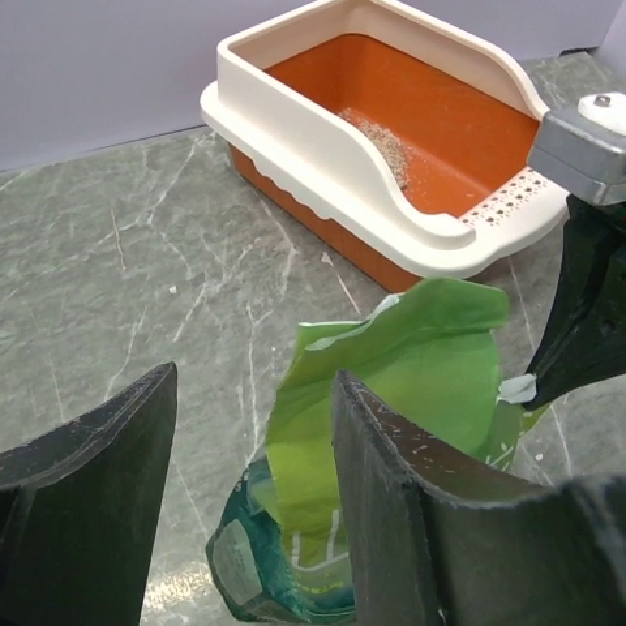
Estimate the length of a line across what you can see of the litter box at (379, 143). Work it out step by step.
Actual span ≈ 27.1 cm
Opposite edges: (312, 229), (467, 33)
Apparent span = √((467 − 312)² + (229 − 33)²) = 250 px
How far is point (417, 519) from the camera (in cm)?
6.1
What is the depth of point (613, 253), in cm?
23.1
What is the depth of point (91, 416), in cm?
10.3
